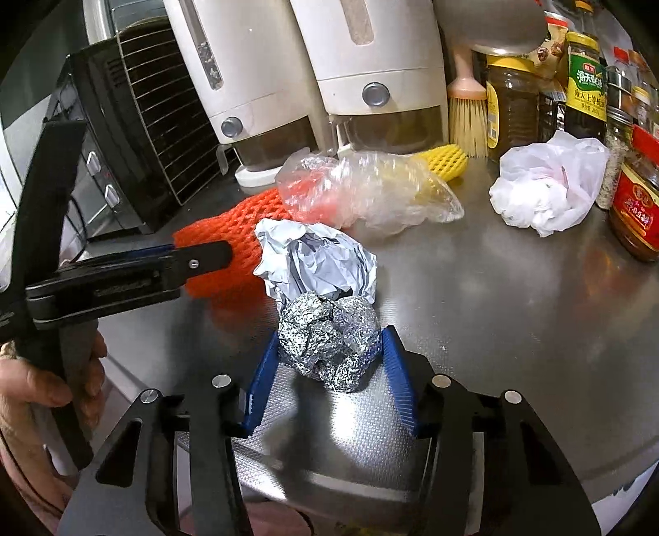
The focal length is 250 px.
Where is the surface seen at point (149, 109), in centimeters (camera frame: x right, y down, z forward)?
(-26.3, -23.6, 24.4)

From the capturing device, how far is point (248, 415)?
65mm

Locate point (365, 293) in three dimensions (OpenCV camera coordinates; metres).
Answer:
(0.020, 0.012, 0.136)

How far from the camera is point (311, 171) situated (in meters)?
0.161

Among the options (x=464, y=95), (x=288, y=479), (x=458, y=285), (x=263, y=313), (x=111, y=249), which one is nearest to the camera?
(x=288, y=479)

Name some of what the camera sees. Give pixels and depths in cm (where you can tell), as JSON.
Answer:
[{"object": "yellow foam net", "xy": [445, 161]}, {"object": "crumpled foil ball", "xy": [330, 342], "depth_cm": 10.5}, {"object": "white plastic bag", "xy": [548, 186]}, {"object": "crumpled paper ball", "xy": [317, 260], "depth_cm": 12.8}, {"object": "clear plastic bag", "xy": [371, 190]}, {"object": "orange net", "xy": [245, 255]}]

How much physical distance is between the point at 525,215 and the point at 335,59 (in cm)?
22.2

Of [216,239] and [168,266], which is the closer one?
[168,266]

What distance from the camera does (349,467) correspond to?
8.8cm

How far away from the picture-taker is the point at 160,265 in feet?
0.319

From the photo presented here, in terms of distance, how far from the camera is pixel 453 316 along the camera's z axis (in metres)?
0.128

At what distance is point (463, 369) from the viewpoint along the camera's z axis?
0.349ft

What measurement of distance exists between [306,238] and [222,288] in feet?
0.267

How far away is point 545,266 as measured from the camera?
0.424 ft

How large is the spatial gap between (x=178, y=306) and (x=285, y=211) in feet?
0.410

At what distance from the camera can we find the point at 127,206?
11.08 inches

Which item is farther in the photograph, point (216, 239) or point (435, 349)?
point (216, 239)

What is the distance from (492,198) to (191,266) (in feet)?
0.688
